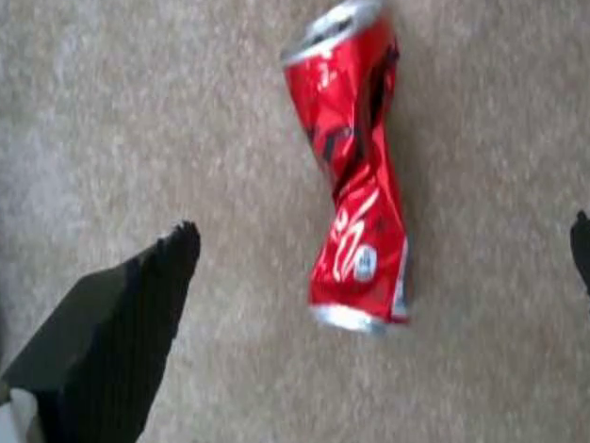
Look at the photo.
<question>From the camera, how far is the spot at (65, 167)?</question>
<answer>32.6 centimeters.</answer>
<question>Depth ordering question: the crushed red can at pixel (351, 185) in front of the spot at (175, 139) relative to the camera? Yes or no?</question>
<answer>Yes.</answer>
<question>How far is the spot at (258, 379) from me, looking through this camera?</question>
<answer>30.8 centimeters.</answer>
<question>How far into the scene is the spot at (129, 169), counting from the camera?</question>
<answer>31.1 centimeters.</answer>
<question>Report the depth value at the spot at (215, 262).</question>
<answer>30.3 centimeters.</answer>
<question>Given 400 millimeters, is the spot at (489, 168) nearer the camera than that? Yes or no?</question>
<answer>Yes.</answer>
